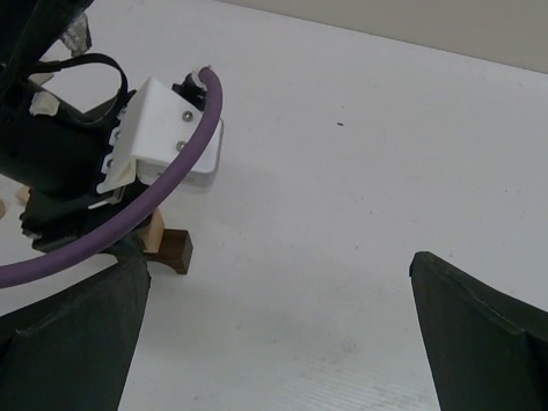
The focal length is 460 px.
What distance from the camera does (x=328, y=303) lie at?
0.389 metres

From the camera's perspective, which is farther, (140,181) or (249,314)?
(249,314)

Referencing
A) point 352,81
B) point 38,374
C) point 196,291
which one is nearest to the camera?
point 38,374

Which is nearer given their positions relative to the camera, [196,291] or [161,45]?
[196,291]

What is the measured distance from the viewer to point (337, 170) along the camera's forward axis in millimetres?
480

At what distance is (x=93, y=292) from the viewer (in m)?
0.112

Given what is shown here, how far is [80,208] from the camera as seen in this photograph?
28.7 cm

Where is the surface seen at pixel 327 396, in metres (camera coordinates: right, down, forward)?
(0.040, 0.144, 0.343)

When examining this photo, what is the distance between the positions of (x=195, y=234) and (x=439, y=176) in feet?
0.841

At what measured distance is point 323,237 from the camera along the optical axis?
0.430 meters

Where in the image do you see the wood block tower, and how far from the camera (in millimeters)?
(170, 250), 392 millimeters

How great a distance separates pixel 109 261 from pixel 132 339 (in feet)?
1.005

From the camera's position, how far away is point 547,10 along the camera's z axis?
0.511 meters

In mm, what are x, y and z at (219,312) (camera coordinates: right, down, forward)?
(-46, 90, 388)

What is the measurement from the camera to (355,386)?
34.6cm

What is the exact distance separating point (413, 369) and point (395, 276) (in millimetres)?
83

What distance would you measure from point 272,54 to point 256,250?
11.84 inches

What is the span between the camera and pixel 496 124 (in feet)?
1.692
